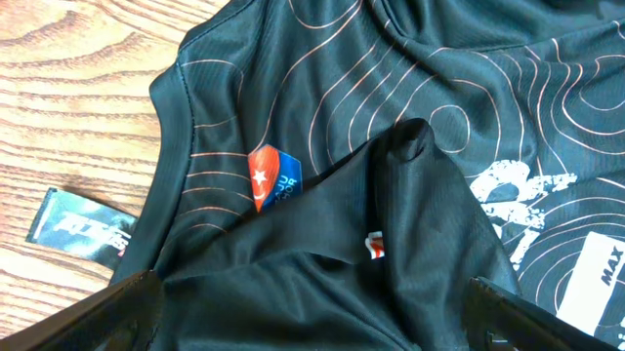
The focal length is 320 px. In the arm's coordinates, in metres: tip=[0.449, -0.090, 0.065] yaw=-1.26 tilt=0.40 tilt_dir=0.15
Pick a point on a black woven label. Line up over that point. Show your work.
Black woven label: pixel (79, 226)
Where the gripper would land: (304, 244)
Offset right in the image ≈ -0.109 m
Offset up in the image ≈ 0.004 m
Image right, in the arm's axes = (cos(yaw), sin(yaw)) = (cos(-1.26), sin(-1.26)) = (0.306, -0.952)
Image up, in the arm's axes = (-sin(yaw), cos(yaw)) = (0.952, 0.306)
Move = offset right × image right + offset up × image up = -0.109 × (0.306, -0.952) + 0.004 × (0.952, 0.306) = (-0.030, 0.105) m
Target = tip + move = (0.449, -0.090) + (-0.030, 0.105) = (0.419, 0.015) m
Distance to move = √((-0.030)² + 0.105²) = 0.109 m
Lined up already (within 0.02 m)? 0.109 ≥ 0.02, so no
